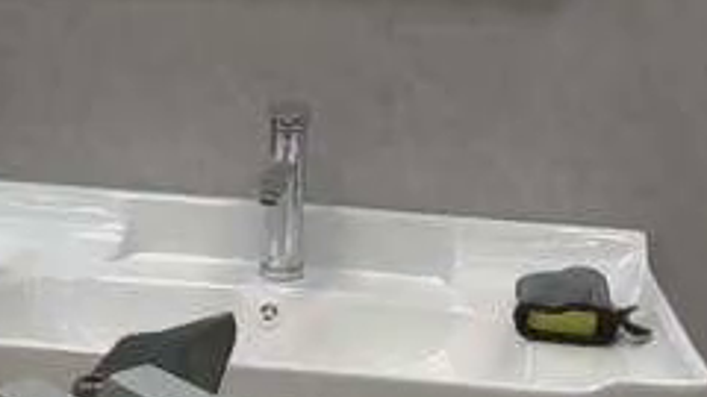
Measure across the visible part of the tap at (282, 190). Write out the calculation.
Physical span: about 19.4 cm
Edge pixels: (279, 281), (286, 104)
Apparent span = sqrt((286 - 279)^2 + (281 - 104)^2) = 177 px
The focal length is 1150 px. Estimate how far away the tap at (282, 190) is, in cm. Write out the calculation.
Depth = focal length * physical span / apparent span = 1150 * 19.4 / 177 = 126.0 cm
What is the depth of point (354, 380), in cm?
83.4
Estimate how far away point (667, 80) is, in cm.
130.1
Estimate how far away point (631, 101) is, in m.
1.303
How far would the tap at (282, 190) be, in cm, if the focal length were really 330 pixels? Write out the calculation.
Depth = focal length * physical span / apparent span = 330 * 19.4 / 177 = 36.2 cm
